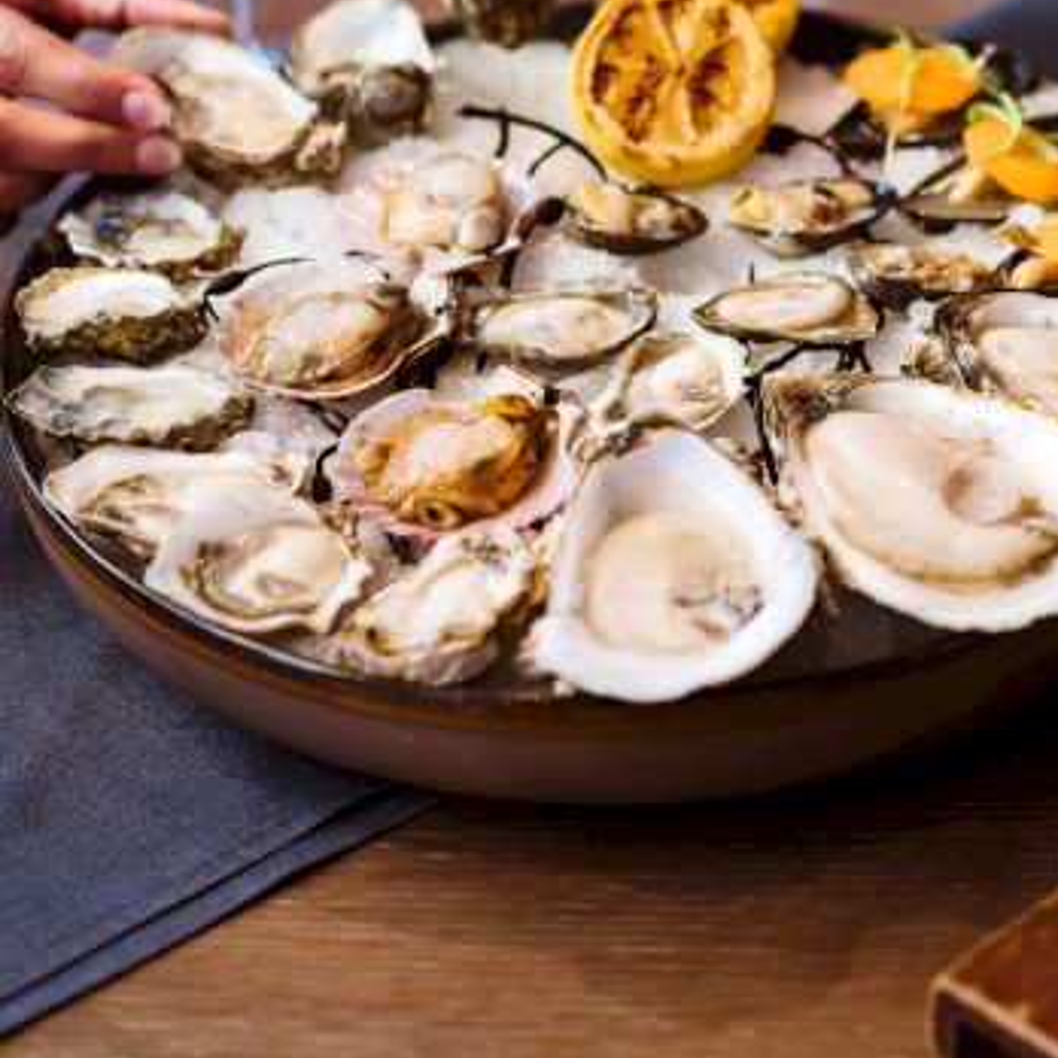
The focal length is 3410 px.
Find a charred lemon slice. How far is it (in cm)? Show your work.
Position in the image: (673, 83)
Edges: (606, 1), (737, 165)
Size in the image = √((737 − 606)² + (165 − 1)²) = 210 px
True size ≈ 6.6 cm
Depth = focal length × true size ÷ size in the image = 3410 × 6.6 ÷ 210 = 107.2 cm
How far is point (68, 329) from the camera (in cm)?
96.6
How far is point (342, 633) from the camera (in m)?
0.86
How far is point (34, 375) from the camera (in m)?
0.95
